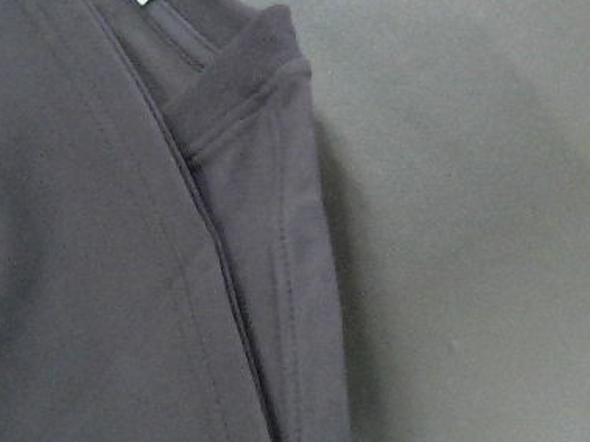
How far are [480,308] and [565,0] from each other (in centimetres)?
9.8

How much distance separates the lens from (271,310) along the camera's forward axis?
204mm

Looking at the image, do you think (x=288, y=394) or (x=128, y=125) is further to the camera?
(x=128, y=125)

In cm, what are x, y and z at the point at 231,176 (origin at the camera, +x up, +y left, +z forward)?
(1.4, 2.0, 22.1)

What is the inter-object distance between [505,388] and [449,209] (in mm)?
58

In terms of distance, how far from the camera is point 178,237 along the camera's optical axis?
0.737 feet

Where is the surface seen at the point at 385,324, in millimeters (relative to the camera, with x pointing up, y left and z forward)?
(-33, -29, 232)

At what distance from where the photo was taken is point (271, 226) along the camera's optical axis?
8.28 inches

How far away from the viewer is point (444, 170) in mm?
231

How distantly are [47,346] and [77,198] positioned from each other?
5.1 cm

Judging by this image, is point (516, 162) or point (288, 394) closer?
point (288, 394)

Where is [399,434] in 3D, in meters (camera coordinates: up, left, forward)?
(-0.068, -0.033, 0.231)

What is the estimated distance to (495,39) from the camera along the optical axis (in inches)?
9.05

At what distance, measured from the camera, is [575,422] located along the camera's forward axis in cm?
22.3

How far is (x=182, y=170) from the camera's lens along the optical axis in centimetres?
22.6

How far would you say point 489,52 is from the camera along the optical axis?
0.23 meters

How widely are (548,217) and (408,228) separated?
0.137 feet

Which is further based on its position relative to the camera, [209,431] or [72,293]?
[72,293]

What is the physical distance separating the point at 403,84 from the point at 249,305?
8.6 cm

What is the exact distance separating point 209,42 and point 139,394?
0.12 metres

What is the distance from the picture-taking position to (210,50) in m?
0.23
